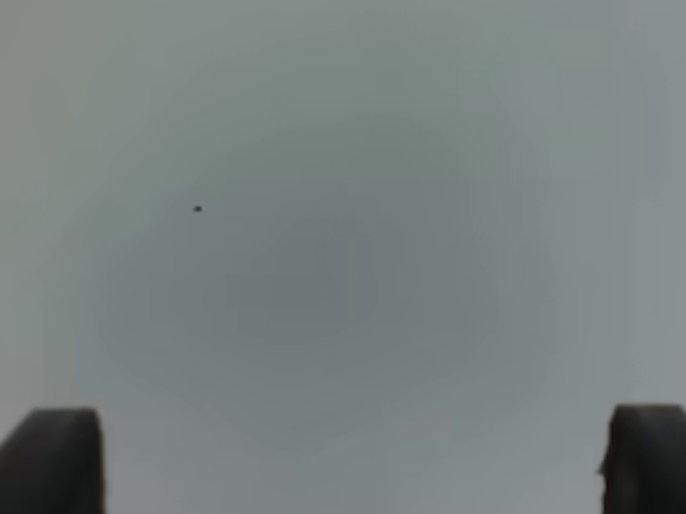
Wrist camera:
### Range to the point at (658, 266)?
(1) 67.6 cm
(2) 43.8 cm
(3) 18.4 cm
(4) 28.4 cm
(2)

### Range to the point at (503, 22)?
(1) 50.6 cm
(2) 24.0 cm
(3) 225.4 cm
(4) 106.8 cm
(1)

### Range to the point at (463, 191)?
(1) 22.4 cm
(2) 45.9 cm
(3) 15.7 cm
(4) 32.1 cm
(2)

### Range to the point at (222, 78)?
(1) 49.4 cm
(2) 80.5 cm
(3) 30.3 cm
(1)

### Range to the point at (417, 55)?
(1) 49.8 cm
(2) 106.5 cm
(1)

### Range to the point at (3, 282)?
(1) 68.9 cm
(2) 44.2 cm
(2)

